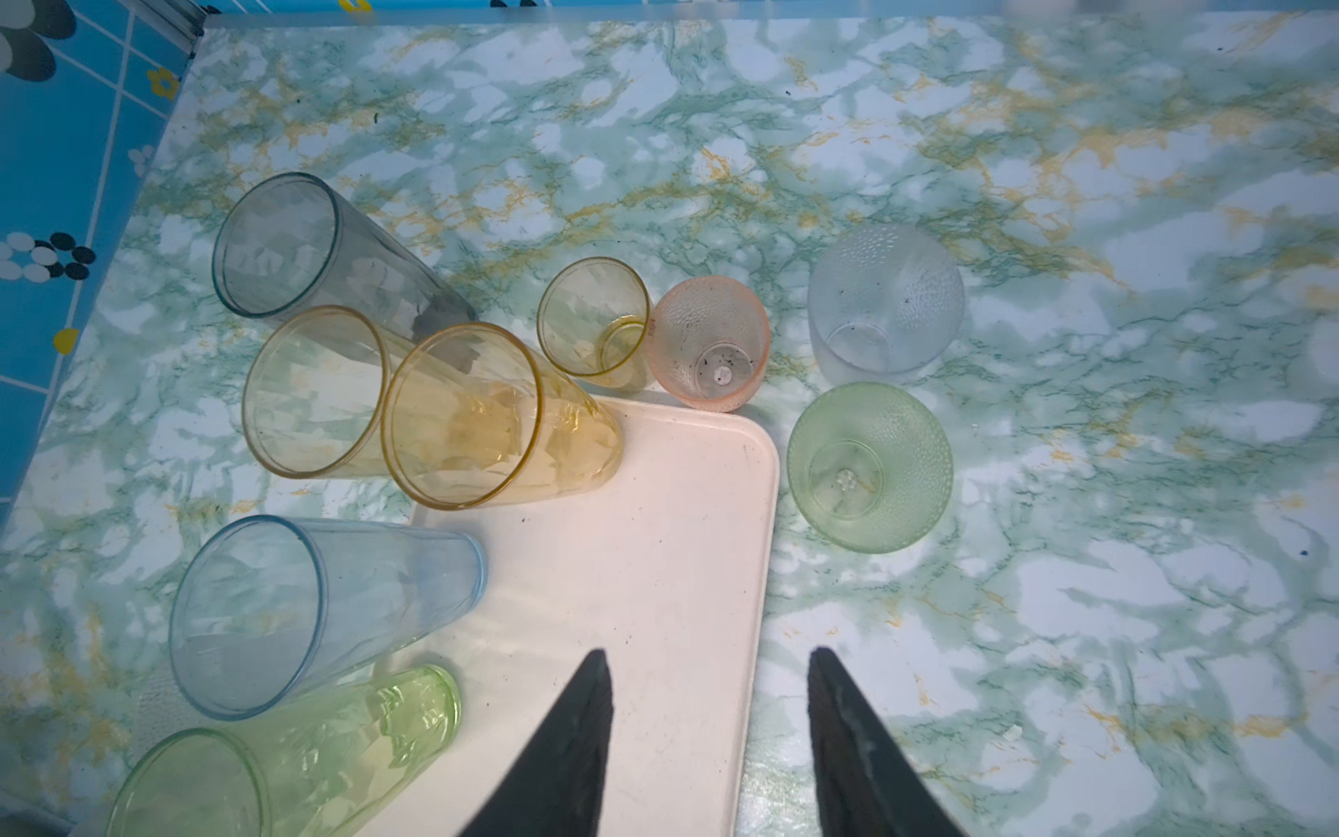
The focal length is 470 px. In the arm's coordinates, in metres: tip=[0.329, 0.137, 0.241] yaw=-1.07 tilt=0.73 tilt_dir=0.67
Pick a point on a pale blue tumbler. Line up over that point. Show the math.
Pale blue tumbler: at (337, 608)
Where the gripper would land: (754, 573)
Gap right in the picture ≈ -0.187 m
Gap up in the picture ≈ -0.005 m
Picture right, in the arm's axes = (cos(yaw), sin(yaw)) = (cos(-1.07), sin(-1.07)) = (0.480, -0.877)
Picture up, in the arm's axes = (-sin(yaw), cos(yaw)) = (0.877, 0.480)
Move = gap right · picture right + gap up · picture up = -0.187 · (0.480, -0.877) + (-0.005) · (0.877, 0.480) = (-0.094, 0.162) m
Goal = tip + move = (0.329, 0.137) + (-0.094, 0.162) = (0.235, 0.299) m
Distance to move = √((-0.094)² + 0.162²) = 0.187 m
Lined up before the move (within 0.02 m)? 0.187 ≥ 0.02, so no
